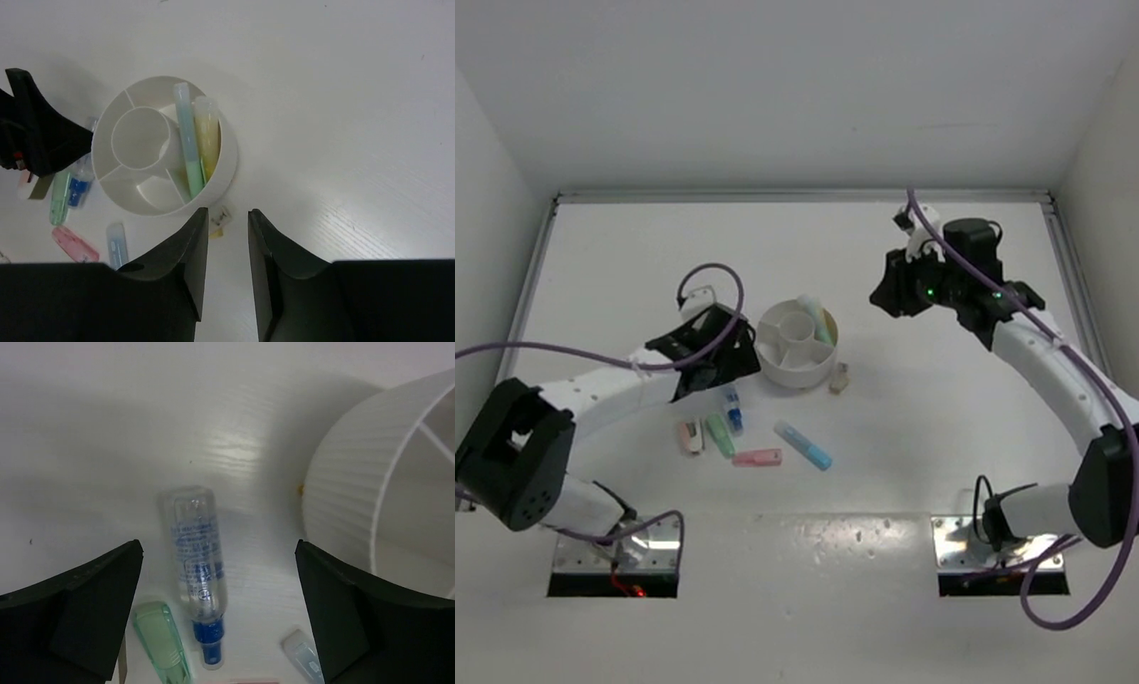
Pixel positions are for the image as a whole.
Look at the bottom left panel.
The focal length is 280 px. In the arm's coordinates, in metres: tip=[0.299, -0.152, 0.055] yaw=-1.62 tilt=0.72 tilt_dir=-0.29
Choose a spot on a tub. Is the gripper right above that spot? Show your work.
Tub: pixel (355, 476)
Spot straight below the gripper: (208, 531)
Offset right in the image ≈ 0.062 m
Offset up in the image ≈ 0.037 m
Image right, in the arm's axes = (cos(yaw), sin(yaw)) = (cos(-1.62), sin(-1.62)) = (-0.049, -0.999)
Image up, in the arm's axes = (-sin(yaw), cos(yaw)) = (0.999, -0.049)
Move = offset right × image right + offset up × image up = 0.062 × (-0.049, -0.999) + 0.037 × (0.999, -0.049) = (0.034, -0.064) m
New position = tip + move = (0.299, -0.152) + (0.034, -0.064) = (0.333, -0.216) m
Length of the move = √(0.034² + (-0.064)²) = 0.072 m
Lined up (within 0.02 m)? 0.072 ≥ 0.02, so no
